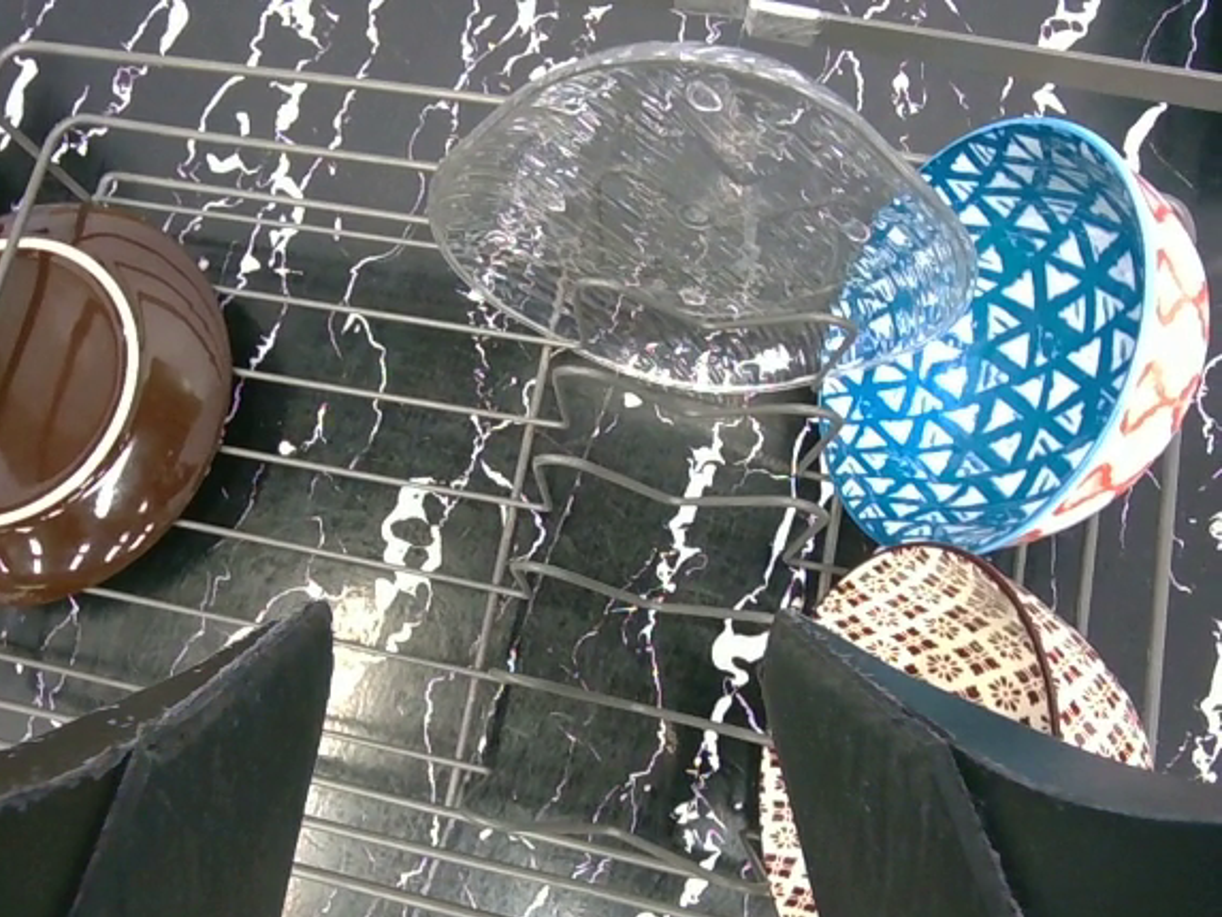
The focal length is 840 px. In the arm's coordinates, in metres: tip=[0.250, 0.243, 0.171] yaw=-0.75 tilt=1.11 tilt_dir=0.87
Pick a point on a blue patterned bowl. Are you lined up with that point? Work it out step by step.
Blue patterned bowl: pixel (969, 431)
Where the gripper would land, going straight down: (594, 676)
Offset right in the image: about 0.126 m
Offset up in the image: about 0.073 m
Image right, in the arm's axes = (cos(yaw), sin(yaw)) = (cos(-0.75), sin(-0.75)) = (0.732, -0.682)
Image up, in the arm's axes = (-sin(yaw), cos(yaw)) = (0.682, 0.732)
Move = offset right * image right + offset up * image up = 0.126 * (0.732, -0.682) + 0.073 * (0.682, 0.732) = (0.142, -0.032) m
New position = tip + move = (0.250, 0.243) + (0.142, -0.032) = (0.392, 0.211) m
Length of the move = sqrt(0.142^2 + (-0.032)^2) = 0.146 m
Lined up (within 0.02 m)? 0.146 >= 0.02, so no
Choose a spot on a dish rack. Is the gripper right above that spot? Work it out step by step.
Dish rack: pixel (7, 672)
Where the gripper would land, going straight down: (594, 676)
Offset right in the image: about -0.227 m
Offset up in the image: about 0.004 m
Image right, in the arm's axes = (cos(yaw), sin(yaw)) = (cos(-0.75), sin(-0.75)) = (0.732, -0.682)
Image up, in the arm's axes = (-sin(yaw), cos(yaw)) = (0.682, 0.732)
Move = offset right * image right + offset up * image up = -0.227 * (0.732, -0.682) + 0.004 * (0.682, 0.732) = (-0.163, 0.158) m
New position = tip + move = (0.250, 0.243) + (-0.163, 0.158) = (0.087, 0.401) m
Length of the move = sqrt((-0.163)^2 + 0.158^2) = 0.227 m
Lined up (within 0.02 m)? 0.227 >= 0.02, so no
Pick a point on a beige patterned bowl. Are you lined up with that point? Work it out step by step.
Beige patterned bowl: pixel (930, 608)
Where the gripper would land, going straight down: (594, 676)
Offset right in the image: about 0.100 m
Offset up in the image: about 0.013 m
Image right, in the arm's axes = (cos(yaw), sin(yaw)) = (cos(-0.75), sin(-0.75)) = (0.732, -0.682)
Image up, in the arm's axes = (-sin(yaw), cos(yaw)) = (0.682, 0.732)
Move = offset right * image right + offset up * image up = 0.100 * (0.732, -0.682) + 0.013 * (0.682, 0.732) = (0.082, -0.059) m
New position = tip + move = (0.250, 0.243) + (0.082, -0.059) = (0.332, 0.184) m
Length of the move = sqrt(0.082^2 + (-0.059)^2) = 0.101 m
Lined up (within 0.02 m)? 0.101 >= 0.02, so no
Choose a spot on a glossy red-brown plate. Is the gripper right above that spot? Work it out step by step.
Glossy red-brown plate: pixel (86, 427)
Where the gripper would land, going straight down: (594, 676)
Offset right in the image: about -0.173 m
Offset up in the image: about 0.086 m
Image right, in the arm's axes = (cos(yaw), sin(yaw)) = (cos(-0.75), sin(-0.75)) = (0.732, -0.682)
Image up, in the arm's axes = (-sin(yaw), cos(yaw)) = (0.682, 0.732)
Move = offset right * image right + offset up * image up = -0.173 * (0.732, -0.682) + 0.086 * (0.682, 0.732) = (-0.068, 0.181) m
New position = tip + move = (0.250, 0.243) + (-0.068, 0.181) = (0.182, 0.424) m
Length of the move = sqrt((-0.068)^2 + 0.181^2) = 0.193 m
Lined up (within 0.02 m)? 0.193 >= 0.02, so no
